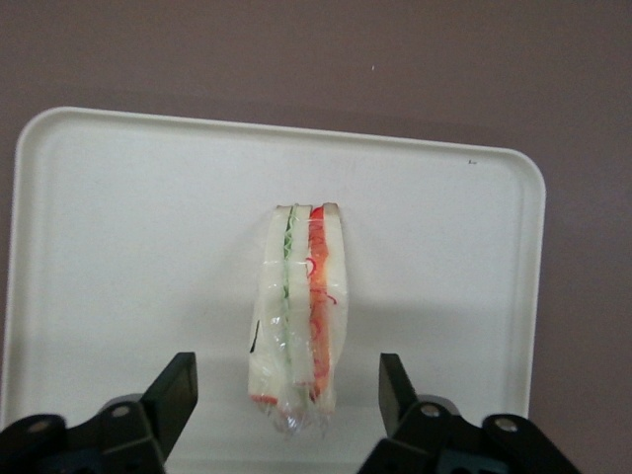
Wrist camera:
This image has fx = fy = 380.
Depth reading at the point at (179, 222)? About 27.2 centimetres.
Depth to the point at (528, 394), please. About 28.8 centimetres.
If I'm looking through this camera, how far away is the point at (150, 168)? About 26.9 centimetres.
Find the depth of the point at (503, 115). About 29.2 centimetres.
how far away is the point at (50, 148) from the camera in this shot About 26.3 centimetres.
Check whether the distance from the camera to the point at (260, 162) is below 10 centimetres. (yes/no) No.
